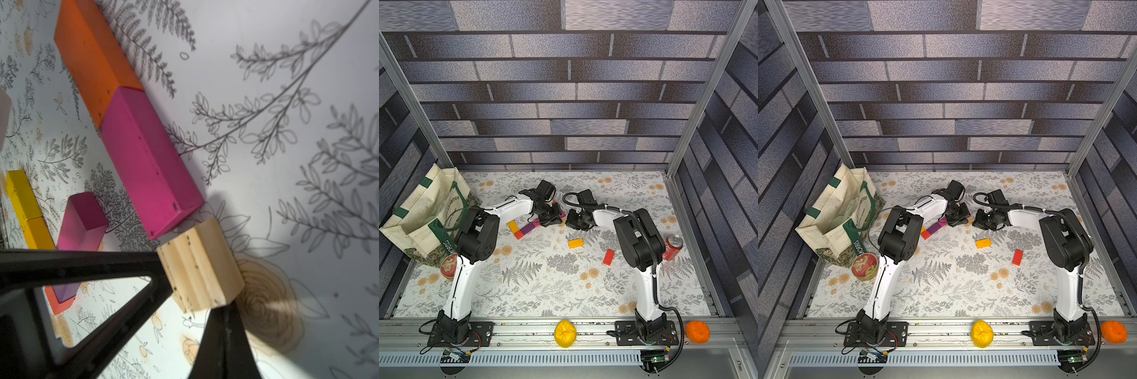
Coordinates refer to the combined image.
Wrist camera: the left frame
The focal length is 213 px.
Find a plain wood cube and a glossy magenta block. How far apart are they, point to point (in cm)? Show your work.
Plain wood cube: at (197, 265), depth: about 8.5 cm
Glossy magenta block: at (144, 157), depth: about 9.0 cm
Gap across the image: about 4.7 cm
Depth gap = 9.0 - 8.5 = 0.5 cm
Straight-line distance = sqrt(gap across the image^2 + depth gap^2) = sqrt(4.7^2 + 0.5^2) = 4.7 cm
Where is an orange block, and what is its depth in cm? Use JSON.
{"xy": [93, 58], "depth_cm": 10.2}
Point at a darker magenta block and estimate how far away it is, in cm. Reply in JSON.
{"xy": [82, 220], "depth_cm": 13.9}
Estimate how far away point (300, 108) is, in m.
0.07
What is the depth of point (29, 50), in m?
0.18
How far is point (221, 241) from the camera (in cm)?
8.9
